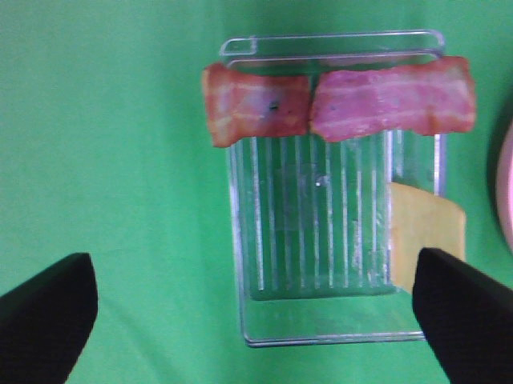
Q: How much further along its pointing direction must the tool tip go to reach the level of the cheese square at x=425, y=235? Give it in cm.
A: Around 12.7 cm forward.
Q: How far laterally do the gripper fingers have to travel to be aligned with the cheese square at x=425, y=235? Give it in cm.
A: Close to 11.3 cm right.
